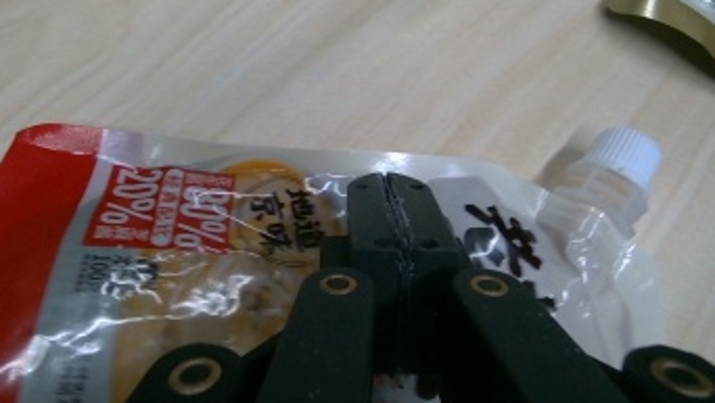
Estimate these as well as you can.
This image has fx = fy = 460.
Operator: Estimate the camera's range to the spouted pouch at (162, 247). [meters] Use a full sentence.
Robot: The depth of the spouted pouch at (162, 247) is 0.10 m.
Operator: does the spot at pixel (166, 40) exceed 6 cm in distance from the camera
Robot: yes
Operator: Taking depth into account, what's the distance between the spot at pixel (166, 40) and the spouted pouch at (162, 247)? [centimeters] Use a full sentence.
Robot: distance from the spot at pixel (166, 40) to the spouted pouch at (162, 247) is roughly 7 cm
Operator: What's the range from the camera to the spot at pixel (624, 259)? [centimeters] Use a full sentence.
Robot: The spot at pixel (624, 259) appears at a camera distance of 13 cm.
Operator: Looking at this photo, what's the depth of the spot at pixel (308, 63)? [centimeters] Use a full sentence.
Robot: The spot at pixel (308, 63) lies at roughly 13 cm from the camera.
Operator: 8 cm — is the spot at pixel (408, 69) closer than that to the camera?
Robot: no
